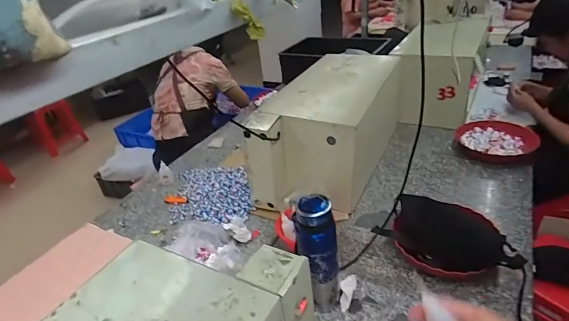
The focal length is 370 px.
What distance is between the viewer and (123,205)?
1.27m

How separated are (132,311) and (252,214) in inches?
24.00

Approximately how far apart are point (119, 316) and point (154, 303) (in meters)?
0.05

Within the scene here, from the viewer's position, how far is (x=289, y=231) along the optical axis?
3.116 ft

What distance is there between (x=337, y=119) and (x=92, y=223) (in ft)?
2.76

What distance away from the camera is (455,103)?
1.40 meters

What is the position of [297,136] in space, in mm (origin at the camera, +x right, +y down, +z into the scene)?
(35, -65, 1006)

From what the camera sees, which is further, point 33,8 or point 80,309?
point 80,309

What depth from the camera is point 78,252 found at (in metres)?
1.08

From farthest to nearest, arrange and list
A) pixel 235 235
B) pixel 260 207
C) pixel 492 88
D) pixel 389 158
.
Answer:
pixel 492 88, pixel 389 158, pixel 260 207, pixel 235 235

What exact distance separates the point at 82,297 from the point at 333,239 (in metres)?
0.43

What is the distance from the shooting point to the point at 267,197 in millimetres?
1097

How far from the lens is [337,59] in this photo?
1396 mm

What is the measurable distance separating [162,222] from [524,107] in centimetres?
138.8

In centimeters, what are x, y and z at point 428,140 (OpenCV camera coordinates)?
(52.5, -7.4, 135.2)

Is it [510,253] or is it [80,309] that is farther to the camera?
[510,253]

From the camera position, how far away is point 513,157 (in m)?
1.18

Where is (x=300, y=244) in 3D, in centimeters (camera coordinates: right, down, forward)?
(3.1, 16.5, 72.6)

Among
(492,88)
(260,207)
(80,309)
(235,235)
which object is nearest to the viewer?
(80,309)

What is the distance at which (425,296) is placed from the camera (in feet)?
1.36

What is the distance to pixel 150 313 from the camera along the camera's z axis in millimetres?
513

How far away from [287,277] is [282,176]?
540 mm

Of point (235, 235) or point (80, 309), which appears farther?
point (235, 235)
